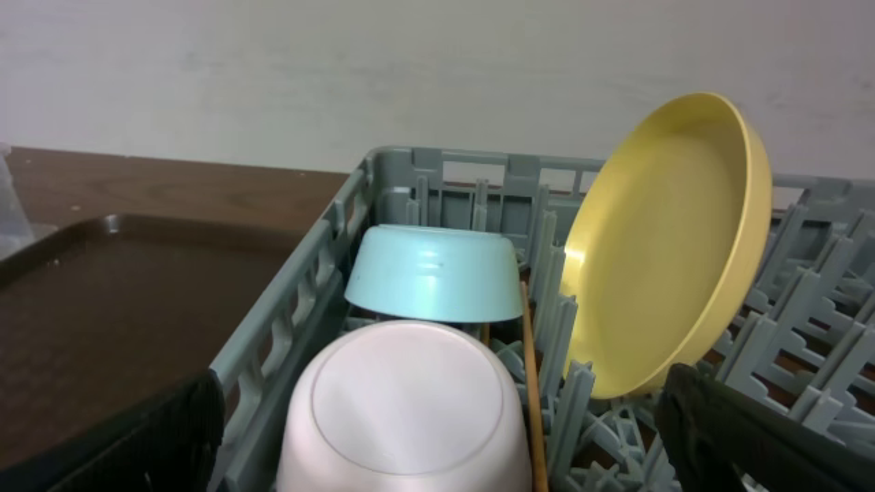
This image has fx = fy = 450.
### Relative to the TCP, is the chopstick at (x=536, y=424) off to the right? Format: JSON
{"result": true}

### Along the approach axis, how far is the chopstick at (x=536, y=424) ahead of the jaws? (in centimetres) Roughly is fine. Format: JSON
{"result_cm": 12}

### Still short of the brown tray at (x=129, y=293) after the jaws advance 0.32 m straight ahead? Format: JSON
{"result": false}

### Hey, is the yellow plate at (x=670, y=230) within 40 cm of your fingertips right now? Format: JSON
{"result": true}

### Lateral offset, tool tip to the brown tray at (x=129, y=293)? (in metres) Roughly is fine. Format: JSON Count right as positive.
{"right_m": -0.27}

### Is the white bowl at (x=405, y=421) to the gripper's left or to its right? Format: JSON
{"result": "left"}

